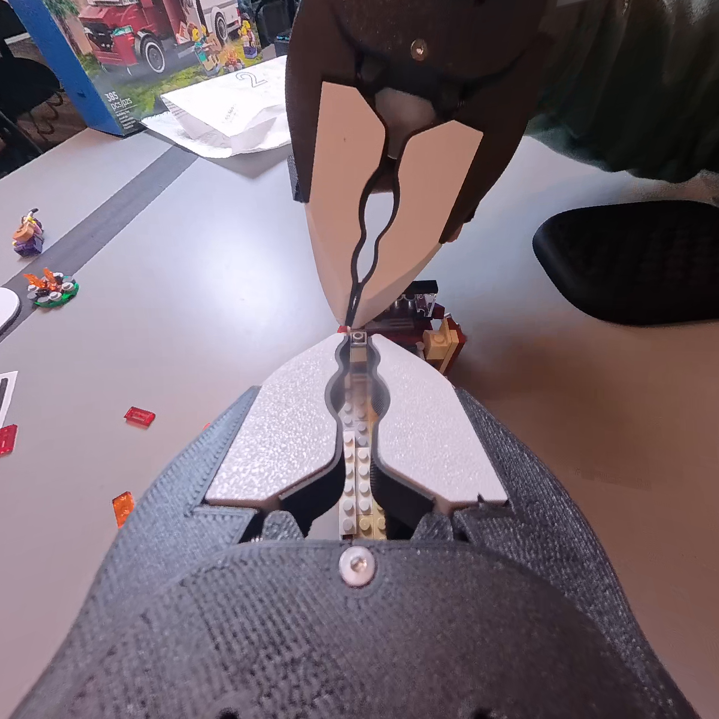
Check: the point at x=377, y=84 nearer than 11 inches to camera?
yes
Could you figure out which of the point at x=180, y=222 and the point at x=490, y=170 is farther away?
the point at x=180, y=222
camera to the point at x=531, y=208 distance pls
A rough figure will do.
12 inches
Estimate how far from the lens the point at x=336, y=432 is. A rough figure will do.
3 inches
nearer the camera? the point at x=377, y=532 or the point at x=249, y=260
the point at x=377, y=532
